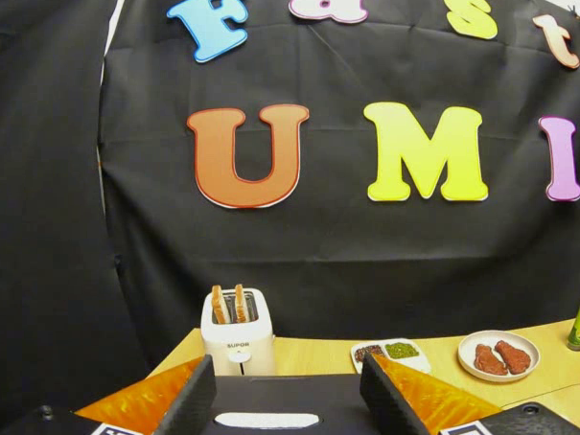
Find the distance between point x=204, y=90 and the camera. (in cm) 76.0
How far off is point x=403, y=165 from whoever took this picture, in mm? 760
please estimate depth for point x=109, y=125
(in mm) 735
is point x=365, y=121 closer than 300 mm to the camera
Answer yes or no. no
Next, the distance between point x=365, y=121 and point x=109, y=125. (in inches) 28.2
